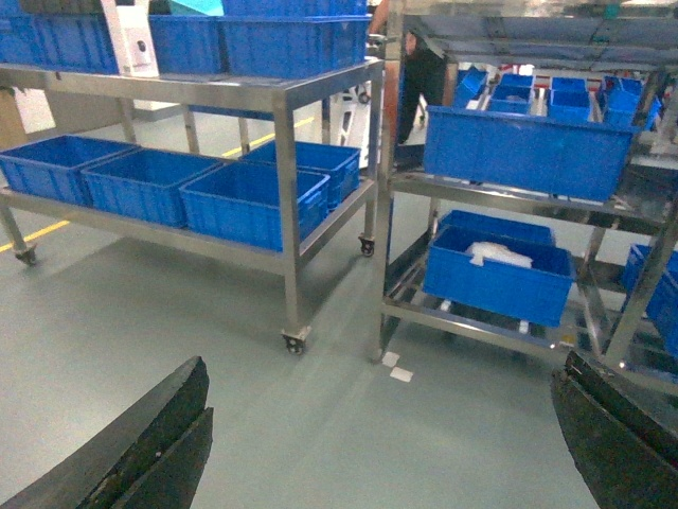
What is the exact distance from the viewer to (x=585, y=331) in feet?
4.49

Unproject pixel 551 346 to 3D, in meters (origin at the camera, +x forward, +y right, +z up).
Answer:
(1.204, 0.565, -0.227)

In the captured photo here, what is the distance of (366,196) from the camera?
1.86 metres

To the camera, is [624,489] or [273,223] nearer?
[624,489]

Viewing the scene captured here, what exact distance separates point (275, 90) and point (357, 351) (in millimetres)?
916

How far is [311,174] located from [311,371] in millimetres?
712

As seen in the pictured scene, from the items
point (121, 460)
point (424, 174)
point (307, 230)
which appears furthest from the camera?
point (307, 230)

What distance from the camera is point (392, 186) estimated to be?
3.798ft

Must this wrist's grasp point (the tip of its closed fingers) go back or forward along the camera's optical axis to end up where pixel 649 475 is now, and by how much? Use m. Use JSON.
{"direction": "back", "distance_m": 0.028}

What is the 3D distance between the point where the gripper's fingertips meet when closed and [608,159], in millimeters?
1085

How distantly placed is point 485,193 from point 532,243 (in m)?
0.54

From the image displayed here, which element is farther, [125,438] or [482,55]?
[482,55]

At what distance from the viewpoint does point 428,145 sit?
44.85 inches

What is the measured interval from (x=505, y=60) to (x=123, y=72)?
123.6cm

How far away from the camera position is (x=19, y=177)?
68.55 inches

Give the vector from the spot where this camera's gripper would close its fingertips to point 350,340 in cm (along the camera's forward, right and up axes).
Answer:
(149.8, -0.8, -25.8)

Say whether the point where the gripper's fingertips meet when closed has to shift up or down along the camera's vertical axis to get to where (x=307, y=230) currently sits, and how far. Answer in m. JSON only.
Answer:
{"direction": "up", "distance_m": 0.141}

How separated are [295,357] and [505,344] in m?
0.71

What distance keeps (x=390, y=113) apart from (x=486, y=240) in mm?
715

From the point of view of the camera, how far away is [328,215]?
5.278 feet

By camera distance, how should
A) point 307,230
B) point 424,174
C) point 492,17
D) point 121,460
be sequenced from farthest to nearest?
point 307,230 → point 424,174 → point 492,17 → point 121,460

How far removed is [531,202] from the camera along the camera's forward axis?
102.3 cm

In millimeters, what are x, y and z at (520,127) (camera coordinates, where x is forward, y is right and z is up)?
(1031, 411, 333)

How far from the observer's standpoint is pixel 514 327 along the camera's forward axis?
1350 millimetres

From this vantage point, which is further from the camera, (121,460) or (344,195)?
(344,195)

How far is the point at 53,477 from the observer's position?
0.07m

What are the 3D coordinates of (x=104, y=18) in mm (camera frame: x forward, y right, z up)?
(1321, -762, 768)
